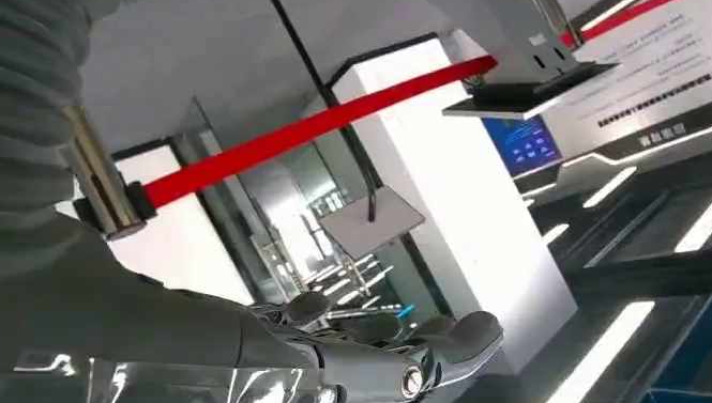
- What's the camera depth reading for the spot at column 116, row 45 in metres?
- 1.99 meters
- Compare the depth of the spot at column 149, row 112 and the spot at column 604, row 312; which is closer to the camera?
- the spot at column 149, row 112
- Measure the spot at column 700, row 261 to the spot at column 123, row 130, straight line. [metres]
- 4.17 meters
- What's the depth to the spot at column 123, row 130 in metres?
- 2.80 meters
